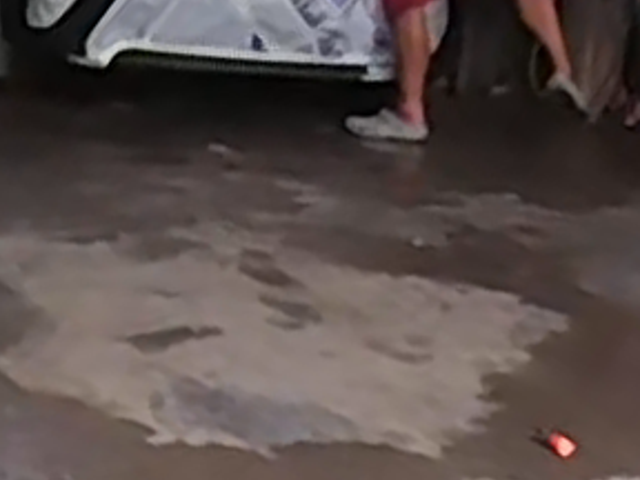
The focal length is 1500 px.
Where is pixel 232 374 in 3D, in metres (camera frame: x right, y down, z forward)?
(-0.149, 0.228, 2.533)

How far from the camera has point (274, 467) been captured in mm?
2114

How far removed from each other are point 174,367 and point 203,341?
17.9 cm

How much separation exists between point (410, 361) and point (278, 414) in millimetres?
416

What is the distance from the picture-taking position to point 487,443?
229.3 cm

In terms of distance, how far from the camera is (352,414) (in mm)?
2357

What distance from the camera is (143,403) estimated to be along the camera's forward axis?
2344 millimetres

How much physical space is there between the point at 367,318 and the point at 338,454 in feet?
2.62

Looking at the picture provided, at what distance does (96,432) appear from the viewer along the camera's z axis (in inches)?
86.27

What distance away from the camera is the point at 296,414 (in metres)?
2.34

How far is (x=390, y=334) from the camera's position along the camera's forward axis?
286.5 cm

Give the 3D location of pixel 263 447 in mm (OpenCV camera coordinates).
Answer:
(-83, 306, 2194)

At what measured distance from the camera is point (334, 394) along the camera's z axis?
246.3cm

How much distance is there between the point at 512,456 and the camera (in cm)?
226.2

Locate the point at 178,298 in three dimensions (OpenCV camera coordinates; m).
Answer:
(-0.281, 0.118, 2.978)
